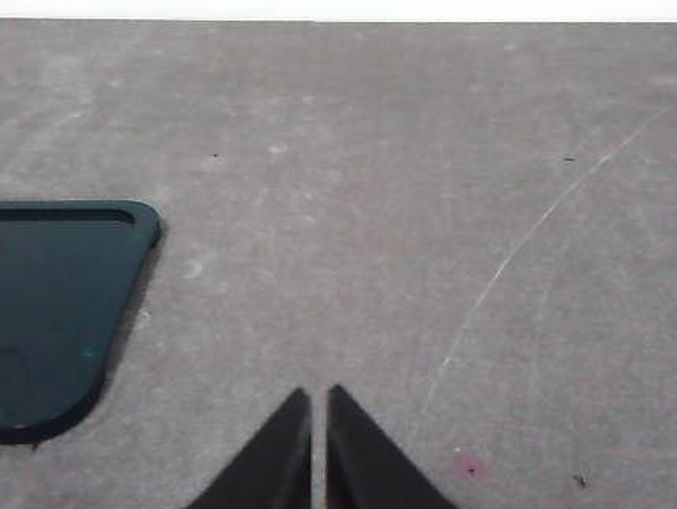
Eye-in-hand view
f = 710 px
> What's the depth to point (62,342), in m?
0.299
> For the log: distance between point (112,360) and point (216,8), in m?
0.470
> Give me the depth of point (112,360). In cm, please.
29.6
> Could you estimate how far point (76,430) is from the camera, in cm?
26.4
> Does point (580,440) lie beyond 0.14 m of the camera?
Yes.
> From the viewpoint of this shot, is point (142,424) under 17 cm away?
No.
